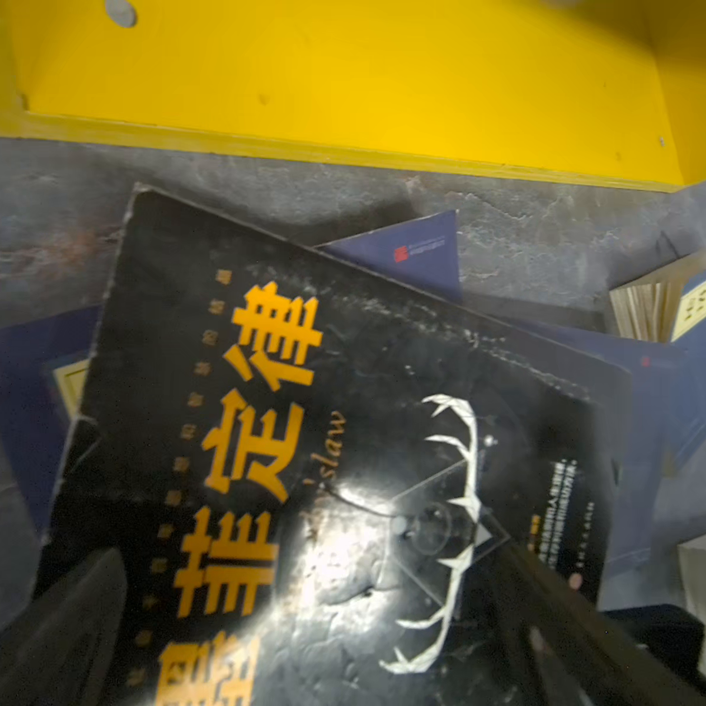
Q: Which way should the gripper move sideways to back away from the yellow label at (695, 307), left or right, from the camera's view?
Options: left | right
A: left
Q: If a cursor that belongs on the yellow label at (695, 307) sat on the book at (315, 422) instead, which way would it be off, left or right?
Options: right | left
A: left
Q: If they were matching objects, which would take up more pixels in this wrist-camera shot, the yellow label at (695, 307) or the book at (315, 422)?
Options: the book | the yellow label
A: the book
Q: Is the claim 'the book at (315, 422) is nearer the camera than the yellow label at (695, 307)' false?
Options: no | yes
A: no
